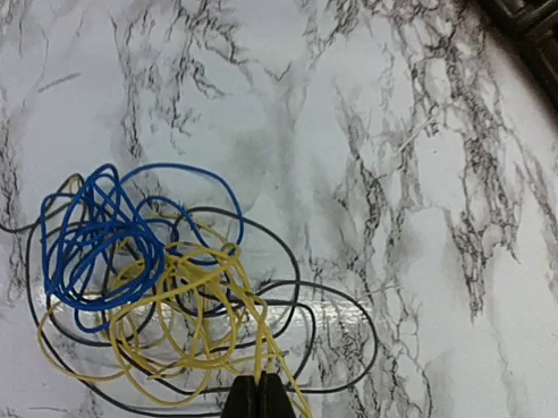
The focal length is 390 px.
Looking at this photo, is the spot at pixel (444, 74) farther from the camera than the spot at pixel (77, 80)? Yes
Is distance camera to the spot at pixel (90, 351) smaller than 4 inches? No
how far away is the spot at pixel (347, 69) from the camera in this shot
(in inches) 9.4
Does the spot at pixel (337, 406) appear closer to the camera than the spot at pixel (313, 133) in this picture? Yes
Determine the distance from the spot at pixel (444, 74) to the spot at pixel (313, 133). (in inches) 4.7
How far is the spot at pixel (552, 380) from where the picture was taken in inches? 8.9
